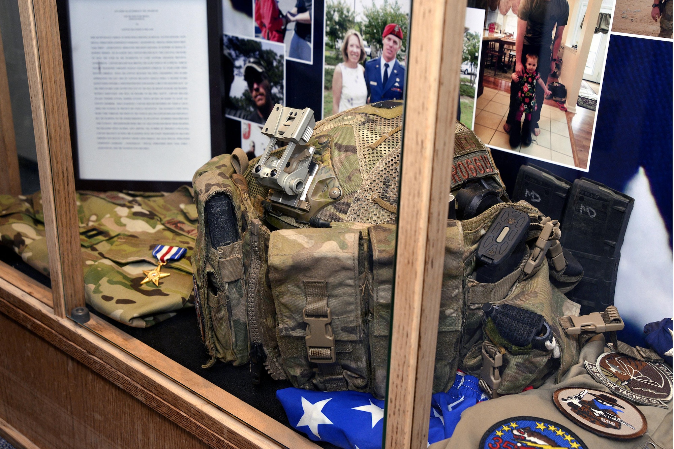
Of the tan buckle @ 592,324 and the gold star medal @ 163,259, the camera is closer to the tan buckle.
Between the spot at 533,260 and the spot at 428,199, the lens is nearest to the spot at 428,199.
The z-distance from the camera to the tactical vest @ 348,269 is 85.0cm.
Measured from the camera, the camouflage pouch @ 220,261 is 95.8cm away.
